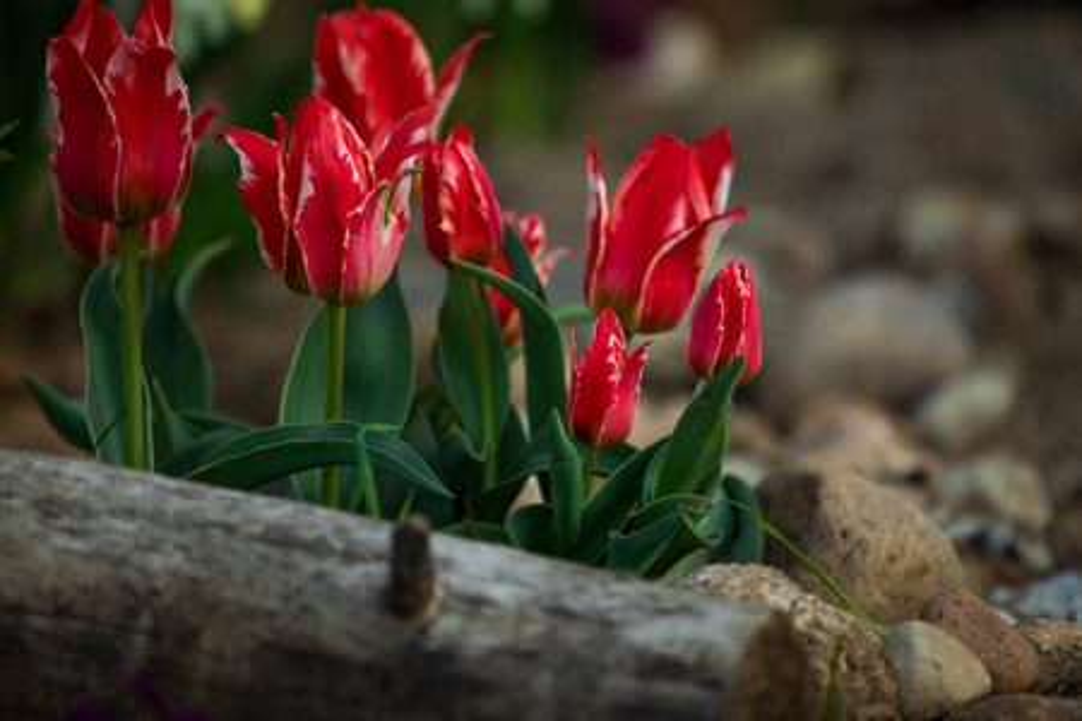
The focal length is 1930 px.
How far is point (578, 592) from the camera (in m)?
0.551
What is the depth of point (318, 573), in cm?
55.5
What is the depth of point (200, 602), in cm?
55.3
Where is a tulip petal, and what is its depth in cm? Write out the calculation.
Pixel: (82, 135)
Endpoints: (66, 39), (99, 219)
Span in pixels = √((99 - 66)² + (219 - 39)²) = 183 px
Actual span ≈ 5.6 cm
Distance from the camera = focal length · actual span / span in pixels = 1930 · 5.6 / 183 = 59.1 cm
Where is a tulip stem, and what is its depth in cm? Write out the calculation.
Pixel: (131, 342)
Endpoints: (128, 224), (133, 467)
Span in pixels = √((133 - 128)² + (467 - 224)²) = 243 px
Actual span ≈ 7.9 cm
Distance from the camera = focal length · actual span / span in pixels = 1930 · 7.9 / 243 = 62.7 cm
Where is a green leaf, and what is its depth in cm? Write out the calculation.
Pixel: (311, 455)
Endpoints: (188, 477), (419, 457)
Span in pixels = √((419 - 188)² + (477 - 457)²) = 232 px
Actual span ≈ 7.4 cm
Distance from the camera = focal length · actual span / span in pixels = 1930 · 7.4 / 232 = 61.6 cm
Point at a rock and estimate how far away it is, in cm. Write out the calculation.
Pixel: (857, 541)
Endpoints: (756, 489), (962, 585)
Span in pixels = √((962 - 756)² + (585 - 489)²) = 227 px
Actual span ≈ 8.6 cm
Distance from the camera = focal length · actual span / span in pixels = 1930 · 8.6 / 227 = 73.1 cm
